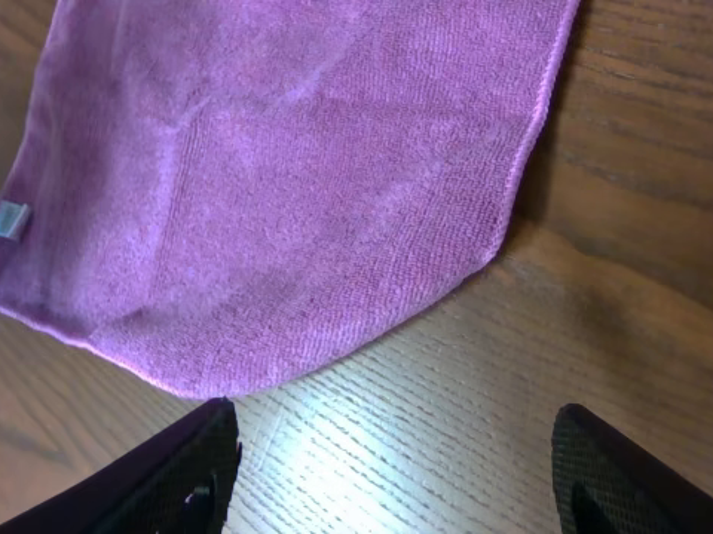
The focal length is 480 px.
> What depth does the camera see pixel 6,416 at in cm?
approx. 29.0 centimetres
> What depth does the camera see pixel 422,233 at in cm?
approx. 18.3 centimetres
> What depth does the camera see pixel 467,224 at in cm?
approx. 17.5 centimetres
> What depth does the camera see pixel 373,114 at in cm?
approx. 20.0 centimetres
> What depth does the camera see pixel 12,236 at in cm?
approx. 29.1 centimetres
